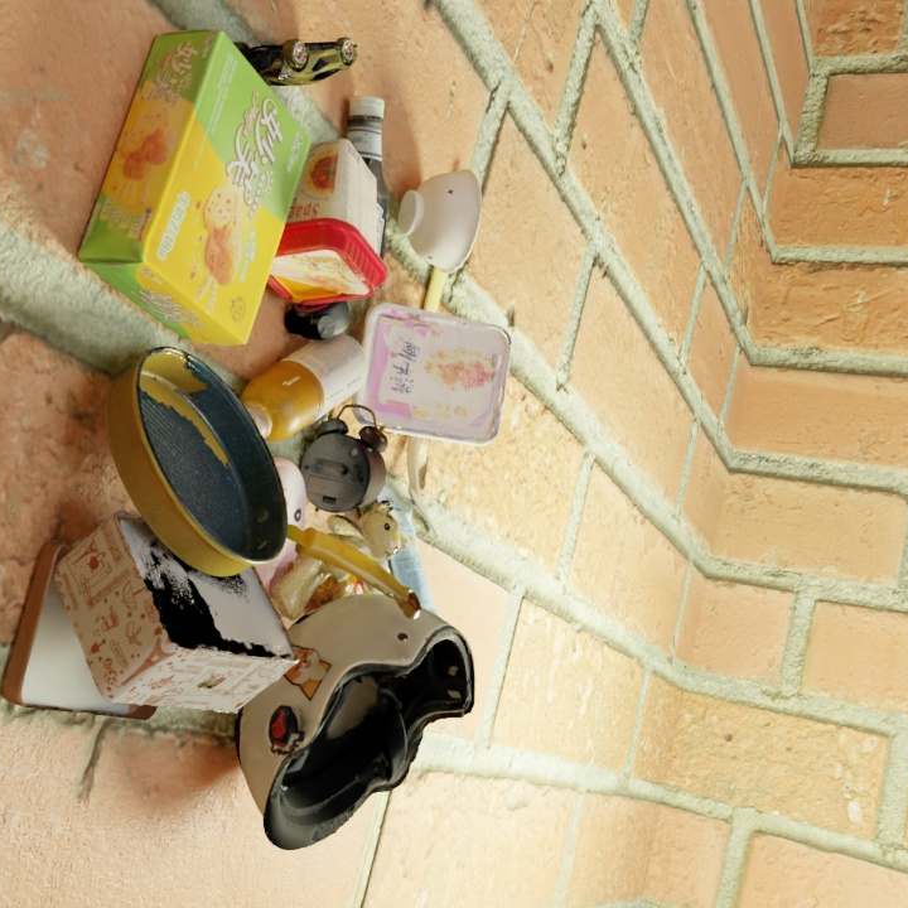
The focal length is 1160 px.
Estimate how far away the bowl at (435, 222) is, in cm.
130.6
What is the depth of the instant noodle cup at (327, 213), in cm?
109.2
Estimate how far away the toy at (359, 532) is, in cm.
116.1
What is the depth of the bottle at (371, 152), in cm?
120.1
